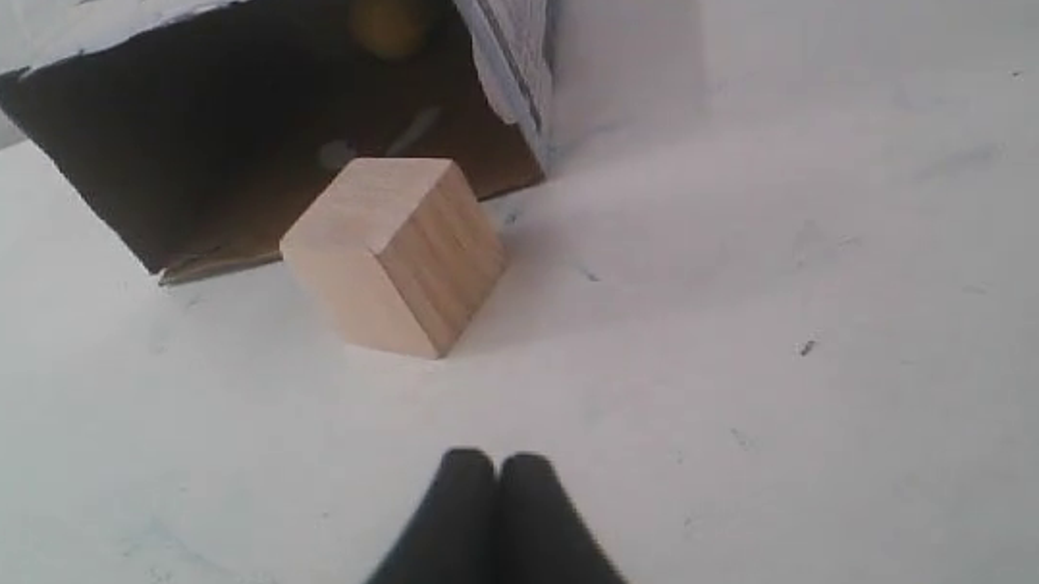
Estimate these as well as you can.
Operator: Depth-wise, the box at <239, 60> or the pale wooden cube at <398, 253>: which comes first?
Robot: the pale wooden cube
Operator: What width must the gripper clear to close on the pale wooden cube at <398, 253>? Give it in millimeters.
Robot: 83 millimeters
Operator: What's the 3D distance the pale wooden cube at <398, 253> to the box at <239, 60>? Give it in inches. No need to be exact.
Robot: 12 inches
